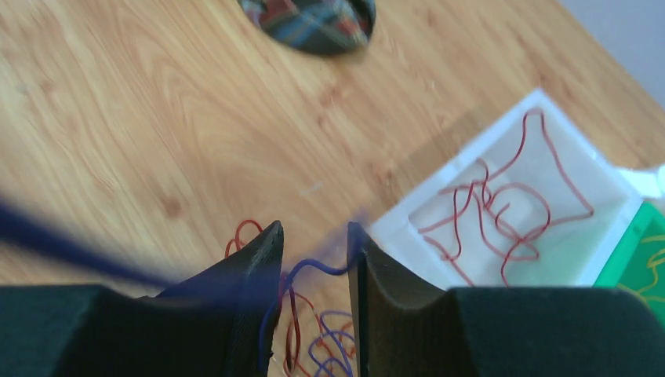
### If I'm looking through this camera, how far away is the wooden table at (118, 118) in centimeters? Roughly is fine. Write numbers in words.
twenty-five centimetres

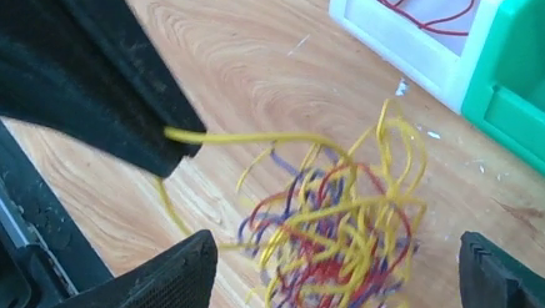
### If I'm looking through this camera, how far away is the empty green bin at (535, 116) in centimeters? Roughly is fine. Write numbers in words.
twenty-five centimetres

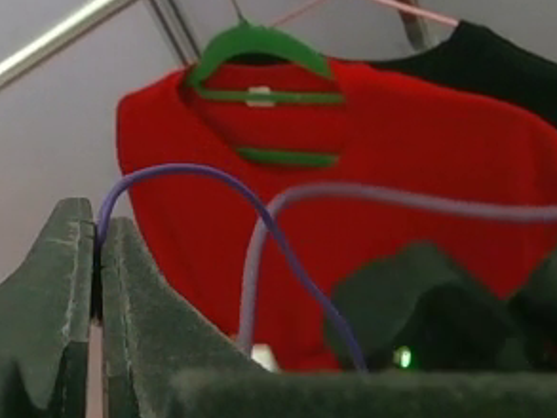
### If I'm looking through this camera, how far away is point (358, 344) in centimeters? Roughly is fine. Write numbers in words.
forty centimetres

